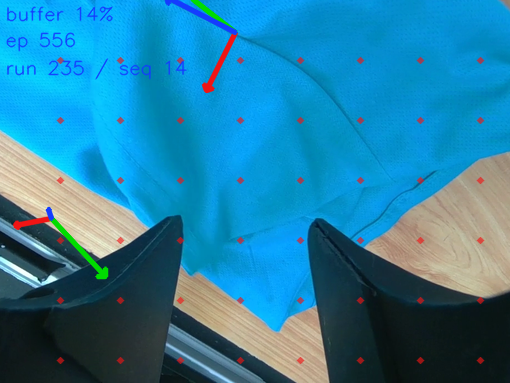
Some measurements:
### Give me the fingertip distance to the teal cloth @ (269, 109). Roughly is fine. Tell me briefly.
Measured from the fingertips, the teal cloth @ (269, 109) is 7 centimeters away.

